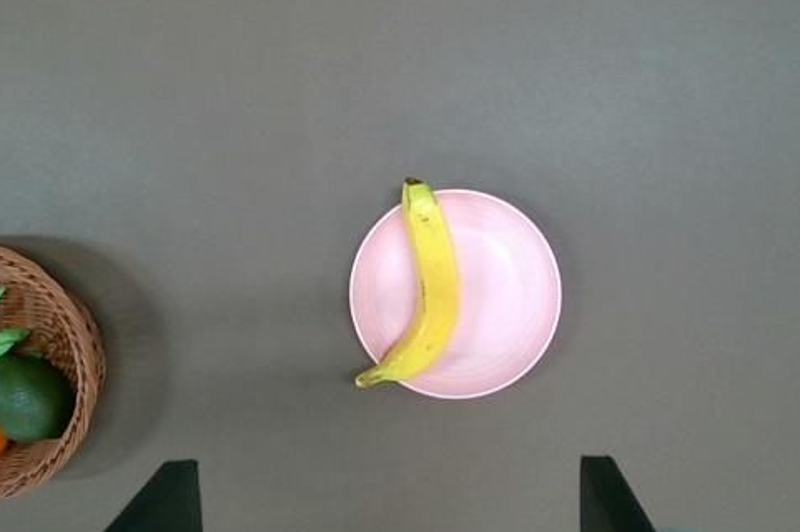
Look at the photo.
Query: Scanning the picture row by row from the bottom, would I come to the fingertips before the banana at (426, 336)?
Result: Yes.
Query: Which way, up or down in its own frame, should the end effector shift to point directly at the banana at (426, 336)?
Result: Down.
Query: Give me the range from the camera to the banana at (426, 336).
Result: 23.5 inches.
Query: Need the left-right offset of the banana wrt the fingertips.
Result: 0.3 inches to the right.
